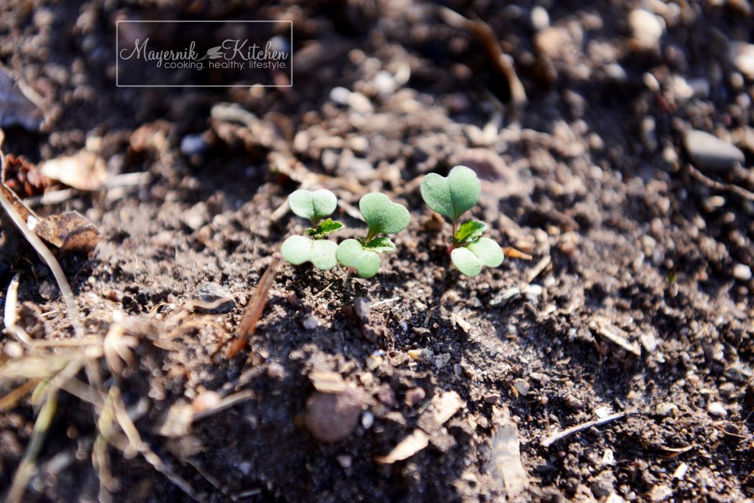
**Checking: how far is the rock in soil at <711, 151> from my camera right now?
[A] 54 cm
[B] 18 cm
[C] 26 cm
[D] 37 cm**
C

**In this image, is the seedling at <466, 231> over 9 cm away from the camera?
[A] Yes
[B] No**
A

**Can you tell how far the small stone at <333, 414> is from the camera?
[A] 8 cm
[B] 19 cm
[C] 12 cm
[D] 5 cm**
B

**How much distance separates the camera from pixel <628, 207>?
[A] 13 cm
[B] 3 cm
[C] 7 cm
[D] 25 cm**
D

